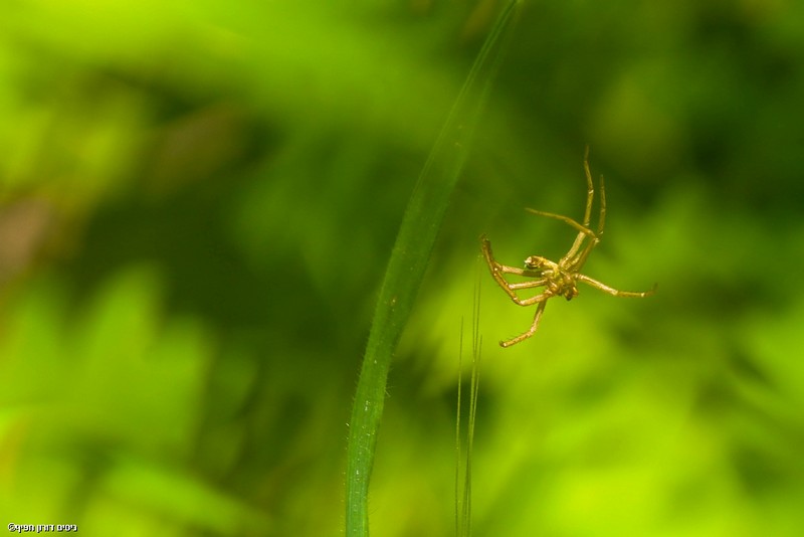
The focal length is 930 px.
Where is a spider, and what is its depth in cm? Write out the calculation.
Pixel: (559, 270)
Opposite edges: (500, 344), (605, 191)
Size in pixels = sqrt((605 - 500)**2 + (344 - 191)**2) = 186 px
True size ~ 1.8 cm
Depth = focal length * true size / size in pixels = 930 * 1.8 / 186 = 9.0 cm
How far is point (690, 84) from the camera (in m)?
0.091
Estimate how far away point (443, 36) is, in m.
0.087
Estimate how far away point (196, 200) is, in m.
0.087
